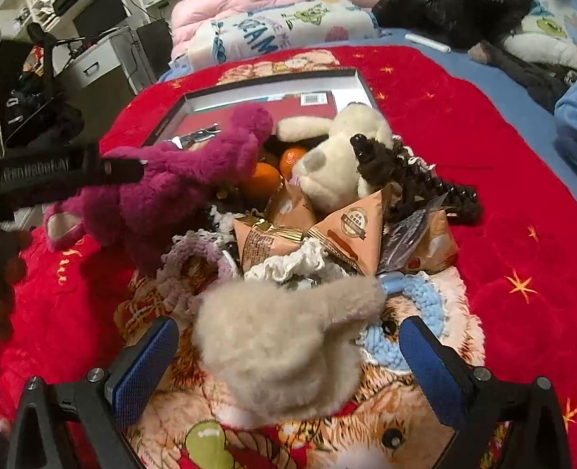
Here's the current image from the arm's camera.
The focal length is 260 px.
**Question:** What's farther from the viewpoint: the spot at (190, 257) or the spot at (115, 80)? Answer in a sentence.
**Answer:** Seen from the camera, of the spot at (190, 257) and the spot at (115, 80) the further one is the spot at (115, 80).

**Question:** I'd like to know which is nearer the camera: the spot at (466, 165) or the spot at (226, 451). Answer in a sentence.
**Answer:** Looking at the spot at (466, 165) and the spot at (226, 451), the camera sits closer to the spot at (226, 451).

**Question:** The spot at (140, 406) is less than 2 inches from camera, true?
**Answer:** No.

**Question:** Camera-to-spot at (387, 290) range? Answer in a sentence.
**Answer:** The spot at (387, 290) sits 6.1 inches from the camera.

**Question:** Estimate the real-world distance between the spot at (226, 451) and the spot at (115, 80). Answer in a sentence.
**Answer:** The spot at (226, 451) and the spot at (115, 80) sit about 61.2 inches from each other.

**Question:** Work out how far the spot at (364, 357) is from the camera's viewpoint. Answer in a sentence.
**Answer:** The spot at (364, 357) sits 5.2 inches from the camera.

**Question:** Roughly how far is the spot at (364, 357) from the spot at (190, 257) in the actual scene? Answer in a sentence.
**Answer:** The segment joining the spot at (364, 357) and the spot at (190, 257) has a length of 5.8 inches.

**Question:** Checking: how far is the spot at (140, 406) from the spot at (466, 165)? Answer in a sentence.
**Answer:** Measured point to point, the spot at (140, 406) and the spot at (466, 165) are 12.6 inches apart.

